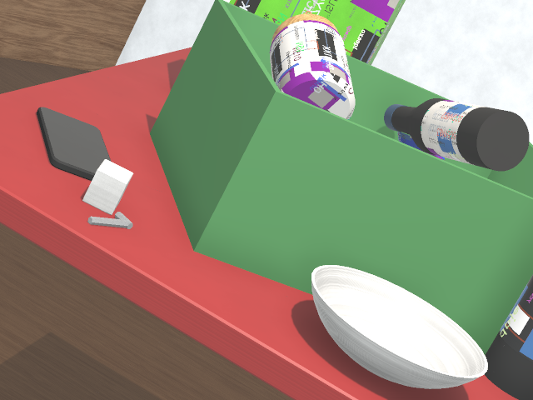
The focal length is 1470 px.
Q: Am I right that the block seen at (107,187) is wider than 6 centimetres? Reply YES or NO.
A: NO
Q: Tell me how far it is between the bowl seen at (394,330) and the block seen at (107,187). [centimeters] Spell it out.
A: Thirty centimetres
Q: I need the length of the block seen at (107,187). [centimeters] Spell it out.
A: Four centimetres
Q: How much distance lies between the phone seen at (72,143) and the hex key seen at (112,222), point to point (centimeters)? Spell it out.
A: Sixteen centimetres
